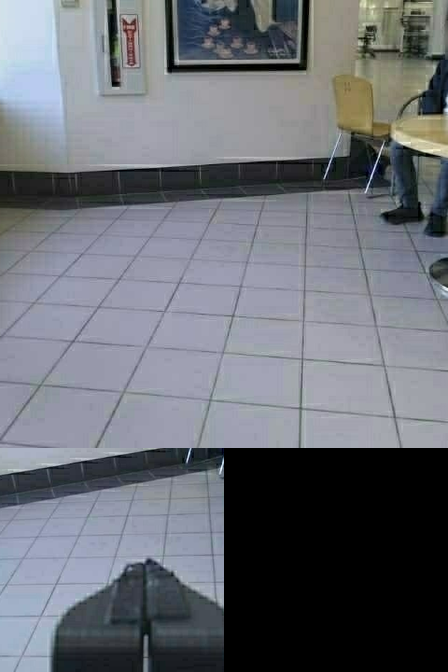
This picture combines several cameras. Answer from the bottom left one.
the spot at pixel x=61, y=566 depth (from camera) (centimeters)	237.5
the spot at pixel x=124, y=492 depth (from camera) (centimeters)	307.1
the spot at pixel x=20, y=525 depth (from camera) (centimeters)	285.2
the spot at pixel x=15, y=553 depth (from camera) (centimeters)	256.4
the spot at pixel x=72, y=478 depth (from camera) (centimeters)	328.6
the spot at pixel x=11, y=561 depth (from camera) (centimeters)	248.7
